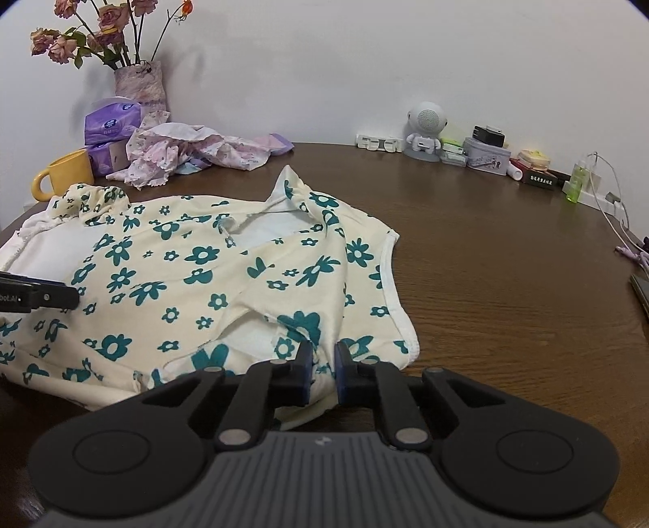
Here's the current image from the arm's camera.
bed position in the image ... bed not found
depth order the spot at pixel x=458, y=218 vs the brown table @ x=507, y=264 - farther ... spot at pixel x=458, y=218
